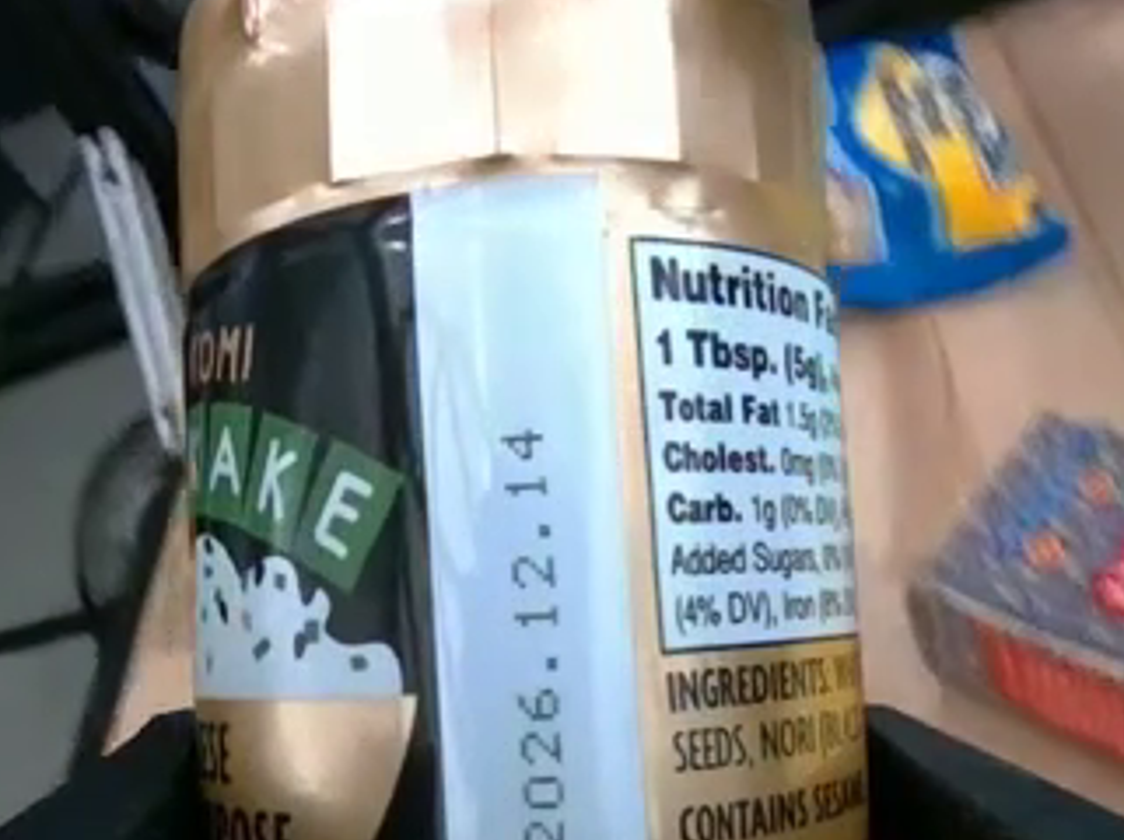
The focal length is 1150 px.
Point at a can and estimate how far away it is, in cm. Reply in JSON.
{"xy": [530, 673], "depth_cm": 7.5}
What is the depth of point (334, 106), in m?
0.080
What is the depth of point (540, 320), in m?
0.076
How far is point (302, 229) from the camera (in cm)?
8.1
